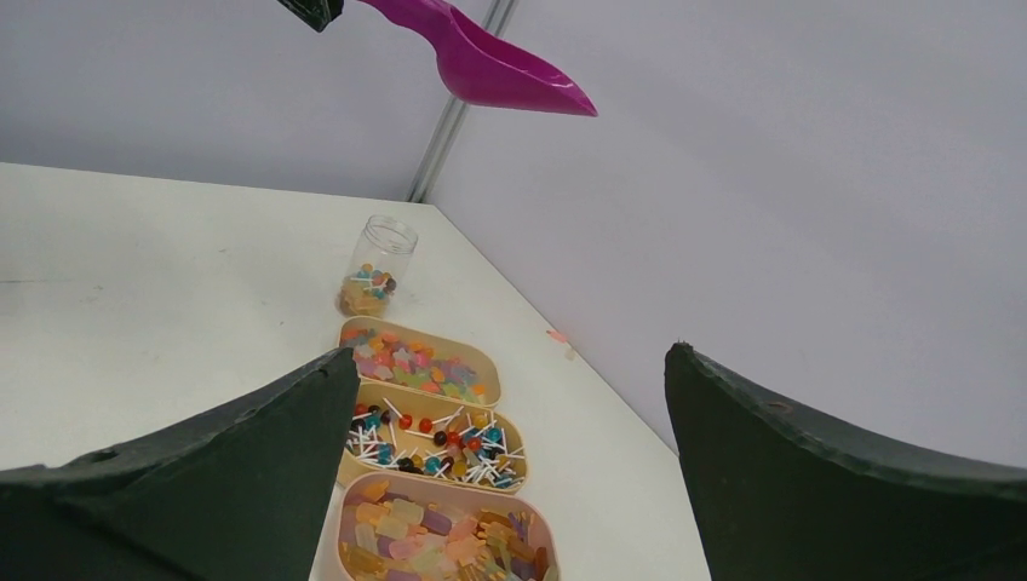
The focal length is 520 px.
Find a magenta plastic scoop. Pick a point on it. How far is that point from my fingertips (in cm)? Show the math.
Where the fingertips would meet: pixel (509, 357), depth ≈ 14.9 cm
Magenta plastic scoop: pixel (493, 73), depth ≈ 32.4 cm
Ahead = object depth - fingertip depth = 32.4 - 14.9 = 17.5 cm
Right of the fingertips ≈ -1.2 cm
Down from the fingertips ≈ -15.6 cm
Straight-line distance = √(ahead² + right² + down²) = √(17.5² + (-1.2)² + (-15.6)²) = 23.5 cm
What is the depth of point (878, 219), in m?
0.57
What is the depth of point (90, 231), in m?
0.55
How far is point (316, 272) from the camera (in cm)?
68.0
